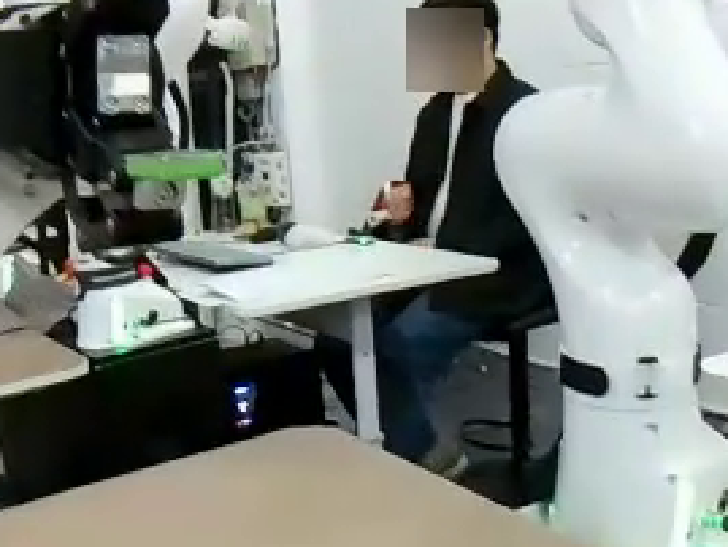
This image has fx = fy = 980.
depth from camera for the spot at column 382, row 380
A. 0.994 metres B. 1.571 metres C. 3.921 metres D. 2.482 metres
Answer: D
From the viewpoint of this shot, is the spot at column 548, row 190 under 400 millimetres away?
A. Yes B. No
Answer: B
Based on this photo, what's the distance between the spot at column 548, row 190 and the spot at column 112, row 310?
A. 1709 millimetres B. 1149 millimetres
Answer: B
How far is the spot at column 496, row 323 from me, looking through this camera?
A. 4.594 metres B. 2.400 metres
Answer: B
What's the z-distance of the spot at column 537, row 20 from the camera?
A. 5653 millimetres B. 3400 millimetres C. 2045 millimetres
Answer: B
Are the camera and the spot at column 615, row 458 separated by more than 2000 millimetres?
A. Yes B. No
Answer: B
